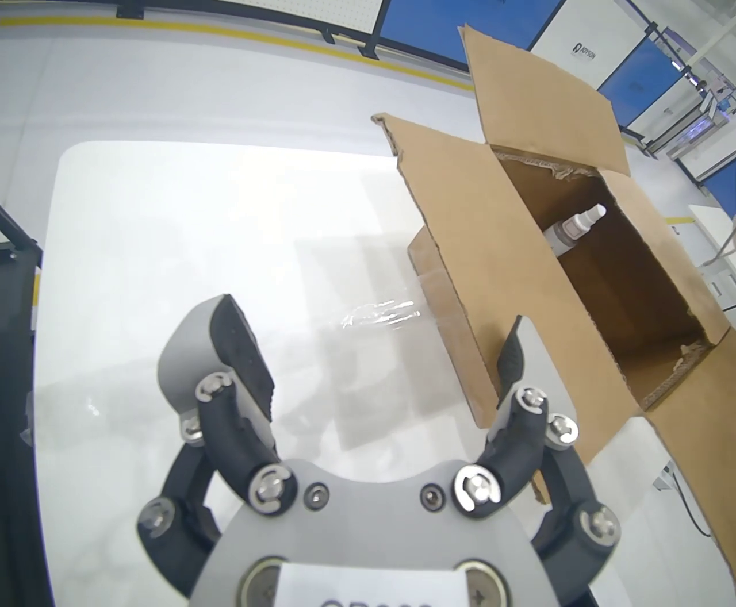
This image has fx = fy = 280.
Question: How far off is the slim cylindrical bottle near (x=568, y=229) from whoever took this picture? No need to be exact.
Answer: Roughly 33 centimetres.

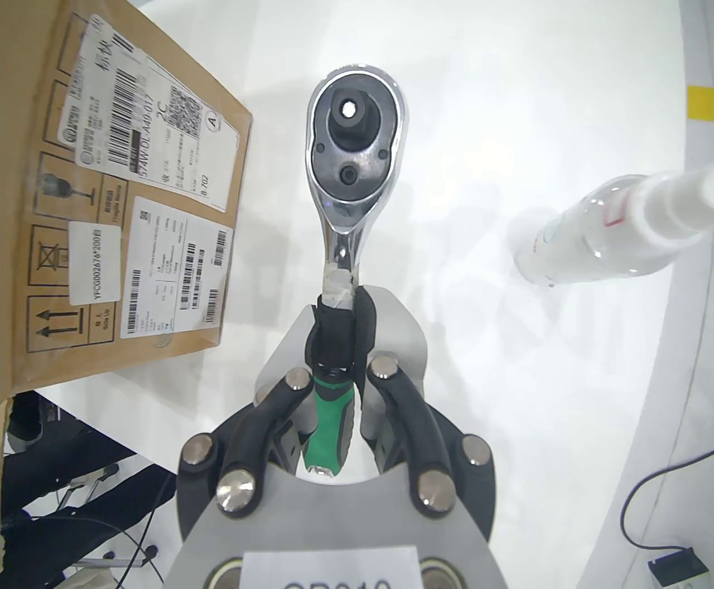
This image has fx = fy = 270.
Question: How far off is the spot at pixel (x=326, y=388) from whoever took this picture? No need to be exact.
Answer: Roughly 12 centimetres.

